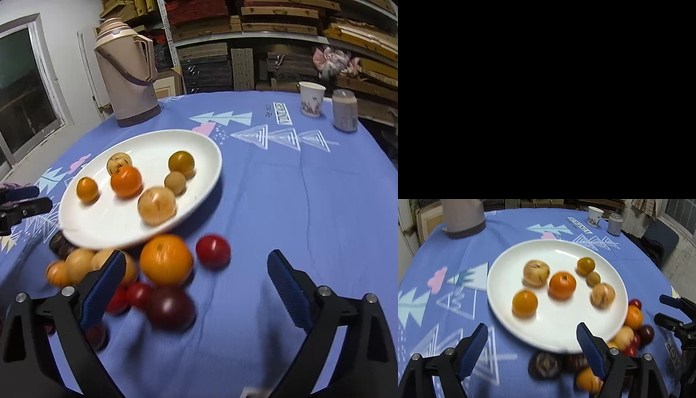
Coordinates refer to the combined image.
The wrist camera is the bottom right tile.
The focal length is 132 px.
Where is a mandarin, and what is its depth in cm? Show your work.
Position in the image: (562, 285)
Endpoints: (550, 280), (573, 292)
Apparent size = √((573 - 550)² + (292 - 280)²) = 26 px
Actual size ≈ 4.3 cm
Depth = focal length · actual size / apparent size = 132 · 4.3 / 26 = 21.8 cm
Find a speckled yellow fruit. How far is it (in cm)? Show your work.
Position in the image: (536, 273)
Endpoints: (530, 285), (540, 260)
Apparent size = √((540 - 530)² + (285 - 260)²) = 27 px
Actual size ≈ 4.6 cm
Depth = focal length · actual size / apparent size = 132 · 4.6 / 27 = 22.5 cm
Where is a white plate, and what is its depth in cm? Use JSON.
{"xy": [553, 252], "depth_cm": 30.4}
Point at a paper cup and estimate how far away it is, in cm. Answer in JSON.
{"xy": [595, 216], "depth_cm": 46.4}
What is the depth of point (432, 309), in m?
0.20
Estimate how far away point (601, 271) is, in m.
0.27
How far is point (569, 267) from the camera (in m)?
0.28
